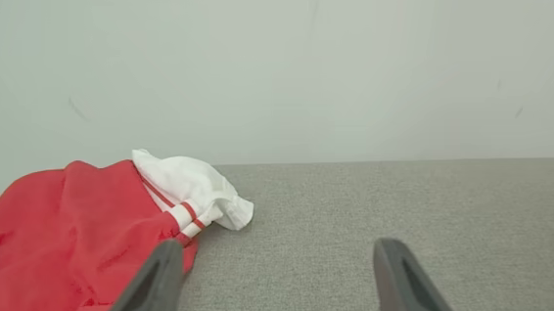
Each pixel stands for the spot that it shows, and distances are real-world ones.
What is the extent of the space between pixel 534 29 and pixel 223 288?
525 mm

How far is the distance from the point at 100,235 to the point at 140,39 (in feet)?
1.247

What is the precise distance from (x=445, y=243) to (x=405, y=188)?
0.094 metres

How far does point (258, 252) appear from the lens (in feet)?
1.079

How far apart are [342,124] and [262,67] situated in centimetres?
12.8

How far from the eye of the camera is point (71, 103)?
2.167ft

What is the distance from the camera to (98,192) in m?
0.365

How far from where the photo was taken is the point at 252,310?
0.905 ft

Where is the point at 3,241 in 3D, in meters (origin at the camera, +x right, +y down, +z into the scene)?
(-0.190, 0.058, 0.320)

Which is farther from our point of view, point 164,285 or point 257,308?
point 257,308

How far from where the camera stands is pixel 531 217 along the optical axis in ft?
1.171

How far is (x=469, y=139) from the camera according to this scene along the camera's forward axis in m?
0.660

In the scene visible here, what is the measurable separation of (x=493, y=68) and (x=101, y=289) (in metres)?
0.554

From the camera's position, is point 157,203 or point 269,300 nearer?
point 269,300

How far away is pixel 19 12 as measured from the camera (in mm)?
624

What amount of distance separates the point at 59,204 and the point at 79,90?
0.340 m

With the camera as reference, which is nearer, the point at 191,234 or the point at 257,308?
the point at 257,308

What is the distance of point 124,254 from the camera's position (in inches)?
11.47

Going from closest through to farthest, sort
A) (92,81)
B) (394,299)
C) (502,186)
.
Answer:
(394,299)
(502,186)
(92,81)

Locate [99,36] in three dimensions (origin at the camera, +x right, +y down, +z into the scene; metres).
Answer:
(-0.225, -0.148, 0.630)

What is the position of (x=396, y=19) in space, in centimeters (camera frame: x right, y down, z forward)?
(14.4, -16.2, 61.1)

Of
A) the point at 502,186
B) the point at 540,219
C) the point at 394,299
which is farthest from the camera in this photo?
the point at 502,186

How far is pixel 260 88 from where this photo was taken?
646 millimetres
